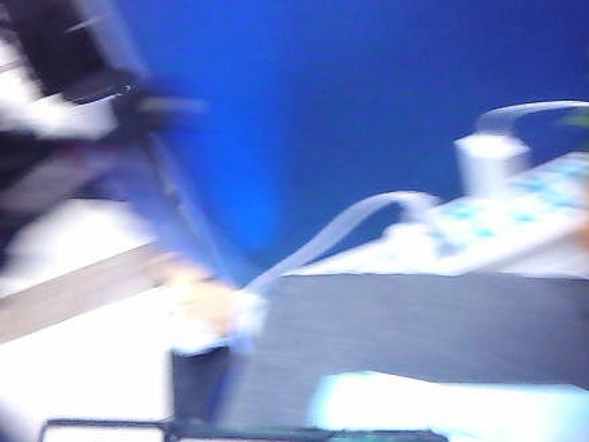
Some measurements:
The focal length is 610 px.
Tell me the distance from the camera to the point at (x=252, y=386). Measure in centimeters. A rough figure will do. Close to 58 cm.
depth of the point at (x=451, y=57)
Measure in centimeters. A rough figure will do. About 58 cm.
Judging from the image, how far is the point at (x=451, y=57) from the point at (x=387, y=317)? Measure in centimeters. A rough figure will do. Around 26 cm, point to point.
Estimate the distance between the camera and the point at (x=413, y=104). Measure in centimeters. A rough figure will do. I'd estimate 60 cm.
So how far away from us is the point at (x=278, y=16) in this picture? Measure in centimeters. A rough figure will do. Estimated at 54 cm.
what's the real distance the point at (x=413, y=104) to the point at (x=252, y=386)
Measure in centimeters. A rough figure will do. 31 cm or so.
Estimate the distance that separates the point at (x=278, y=16) and the point at (x=416, y=73). Measure in centimeters. A rough figure will do. 14 cm or so.
